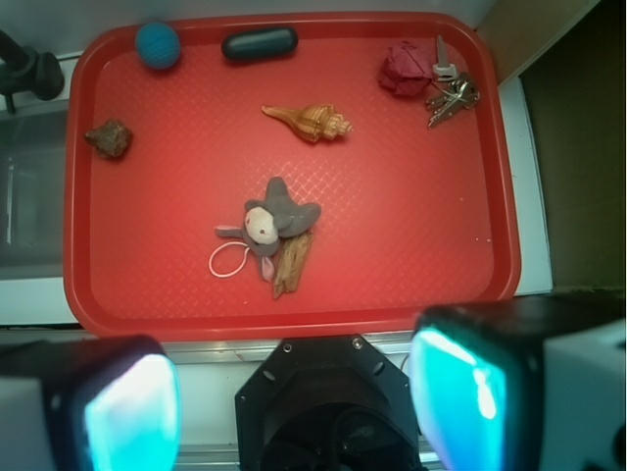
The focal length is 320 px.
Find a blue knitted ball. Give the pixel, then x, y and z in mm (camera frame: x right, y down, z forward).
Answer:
[158,44], at (-136, -191, 302)

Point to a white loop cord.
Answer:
[225, 273]

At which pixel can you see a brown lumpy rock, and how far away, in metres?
(108, 138), 0.307 metres

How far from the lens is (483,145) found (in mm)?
325

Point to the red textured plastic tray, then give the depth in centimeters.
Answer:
(393, 294), 31.2 centimeters

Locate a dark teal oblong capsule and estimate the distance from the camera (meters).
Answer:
[260, 44], 0.317 meters

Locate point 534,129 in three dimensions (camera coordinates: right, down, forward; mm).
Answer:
(252, -119, 326)

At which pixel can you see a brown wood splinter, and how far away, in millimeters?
(291, 264), 303 millimeters

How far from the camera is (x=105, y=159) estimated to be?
320mm

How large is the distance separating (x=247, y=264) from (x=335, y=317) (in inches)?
3.83

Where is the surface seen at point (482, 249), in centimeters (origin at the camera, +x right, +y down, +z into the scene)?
(18.5, 1.0, 31.8)

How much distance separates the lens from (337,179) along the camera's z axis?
32.2 centimetres

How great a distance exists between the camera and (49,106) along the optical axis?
13.03 inches

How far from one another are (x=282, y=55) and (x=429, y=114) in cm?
16.6

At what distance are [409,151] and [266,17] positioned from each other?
20.1 cm

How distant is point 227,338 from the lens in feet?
0.956

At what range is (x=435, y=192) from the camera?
0.322 meters

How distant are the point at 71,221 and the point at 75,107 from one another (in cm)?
11.6

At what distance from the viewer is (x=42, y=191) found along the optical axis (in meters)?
0.325

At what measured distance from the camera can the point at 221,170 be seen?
1.053 feet
